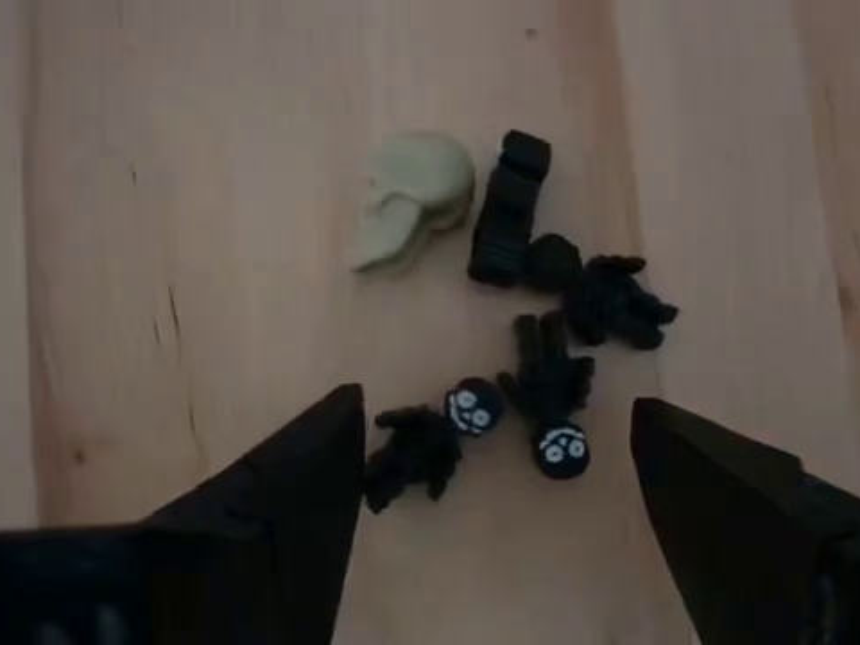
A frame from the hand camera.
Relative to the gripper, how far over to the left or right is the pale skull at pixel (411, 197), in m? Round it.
left: 0.02 m
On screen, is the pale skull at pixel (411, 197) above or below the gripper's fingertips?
above
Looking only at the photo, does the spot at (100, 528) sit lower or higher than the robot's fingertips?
lower
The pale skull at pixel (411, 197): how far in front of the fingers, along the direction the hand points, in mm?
about 26 mm
